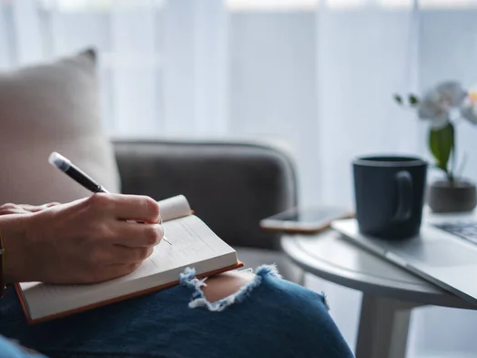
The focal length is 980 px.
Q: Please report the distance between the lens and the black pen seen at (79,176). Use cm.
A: 93.9 cm
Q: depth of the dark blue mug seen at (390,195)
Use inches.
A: 42.9 in
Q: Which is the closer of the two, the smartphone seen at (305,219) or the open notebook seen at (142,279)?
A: the open notebook
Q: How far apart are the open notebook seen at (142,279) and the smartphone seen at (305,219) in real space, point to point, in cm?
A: 42.0 cm
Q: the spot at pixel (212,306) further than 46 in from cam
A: nope
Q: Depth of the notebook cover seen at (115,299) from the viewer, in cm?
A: 85.8 cm
